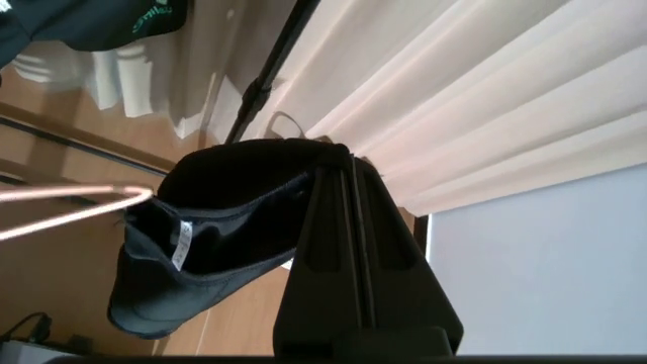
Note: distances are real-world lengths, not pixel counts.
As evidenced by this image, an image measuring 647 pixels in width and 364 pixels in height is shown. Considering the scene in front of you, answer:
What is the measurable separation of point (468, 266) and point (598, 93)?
2.494ft

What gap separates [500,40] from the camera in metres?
0.58

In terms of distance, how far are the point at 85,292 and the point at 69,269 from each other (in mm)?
83

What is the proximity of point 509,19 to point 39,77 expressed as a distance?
1.31 m

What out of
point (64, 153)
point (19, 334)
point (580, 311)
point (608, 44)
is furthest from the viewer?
point (64, 153)

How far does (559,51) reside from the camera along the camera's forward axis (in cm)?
57.0

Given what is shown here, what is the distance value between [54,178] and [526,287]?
151.8cm

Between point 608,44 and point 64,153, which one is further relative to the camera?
point 64,153

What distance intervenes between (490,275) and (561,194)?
0.35m

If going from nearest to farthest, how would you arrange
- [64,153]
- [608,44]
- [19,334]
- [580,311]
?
1. [608,44]
2. [19,334]
3. [580,311]
4. [64,153]

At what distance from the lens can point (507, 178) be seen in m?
1.05

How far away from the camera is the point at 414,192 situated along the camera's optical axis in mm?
1313

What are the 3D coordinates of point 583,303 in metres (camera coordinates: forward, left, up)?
(0.860, -0.711, -0.330)

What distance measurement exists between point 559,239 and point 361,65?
80.1 cm

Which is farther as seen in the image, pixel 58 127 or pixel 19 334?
pixel 58 127

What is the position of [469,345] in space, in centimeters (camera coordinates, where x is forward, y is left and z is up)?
(112.0, -52.3, -57.2)

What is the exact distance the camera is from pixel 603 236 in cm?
86.7

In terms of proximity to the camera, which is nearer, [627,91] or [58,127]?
[627,91]

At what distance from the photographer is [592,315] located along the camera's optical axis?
0.83 meters

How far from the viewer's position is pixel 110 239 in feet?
3.31

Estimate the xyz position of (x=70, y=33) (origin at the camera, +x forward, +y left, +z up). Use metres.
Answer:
(0.472, 0.365, 0.216)

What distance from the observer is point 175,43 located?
793 mm

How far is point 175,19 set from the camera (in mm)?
647
